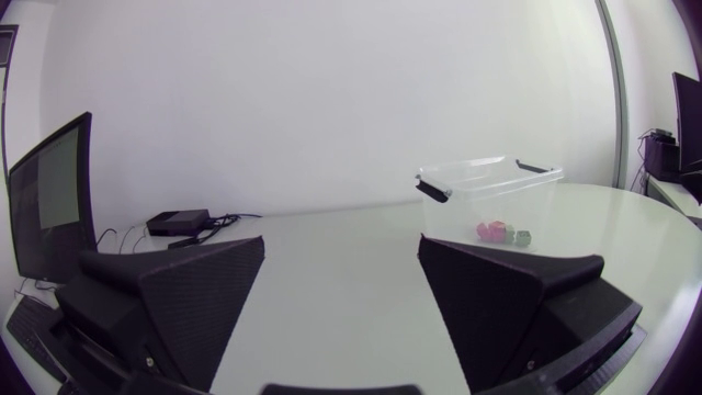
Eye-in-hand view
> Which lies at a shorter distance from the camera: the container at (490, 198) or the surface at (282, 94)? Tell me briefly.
The closer one is the container at (490, 198).
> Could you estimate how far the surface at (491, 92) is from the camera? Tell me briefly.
Depth: 71.0 centimetres.
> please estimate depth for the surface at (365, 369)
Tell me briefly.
About 24.1 centimetres from the camera.
